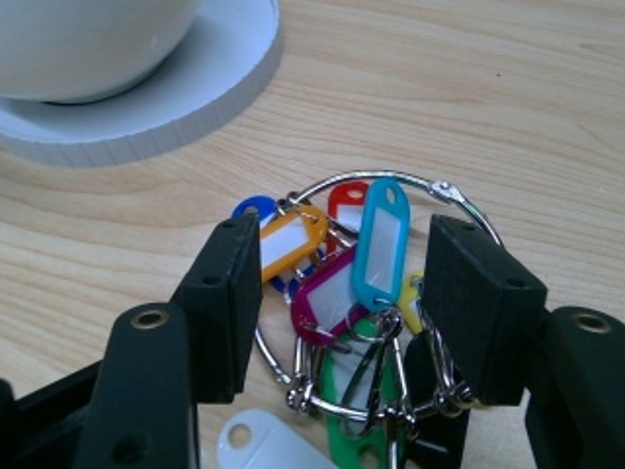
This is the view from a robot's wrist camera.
> Range to point (163, 339) in centimetres? Tell me briefly.
The depth at point (163, 339) is 6.4 cm.
> Quick check: how far is point (534, 108) from point (383, 40) in centimetres? Tell me briefly.
From point (534, 108) to point (383, 40) it is 8.7 cm.
> For this photo, is point (383, 40) or point (444, 225) closer to the camera? Use a full sentence.
Of point (383, 40) and point (444, 225), the shallower in depth is point (444, 225).
> what is distance of point (418, 362) to the camera
[centimetres] Tell me briefly.
From the lens, point (418, 362) is about 12.1 cm away.
> Work out whether point (456, 327) or point (592, 55) is the more distant one. Use a full sentence.
Looking at point (456, 327) and point (592, 55), the one further back is point (592, 55).
> Find the depth of point (534, 108). [centimetres] Tell me briefly.
The depth of point (534, 108) is 19.9 cm.
